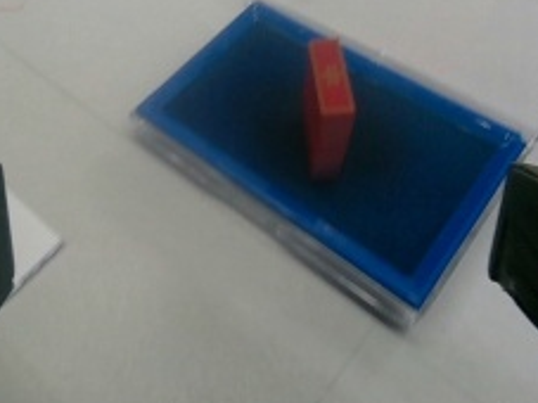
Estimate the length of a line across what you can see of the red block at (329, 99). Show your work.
True size ≈ 5.1 cm
Opposite edges: (329, 39), (329, 178)
Size in the image = 178 − 39 = 139 px
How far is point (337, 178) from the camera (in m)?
0.195
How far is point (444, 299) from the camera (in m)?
0.183
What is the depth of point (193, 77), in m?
0.228
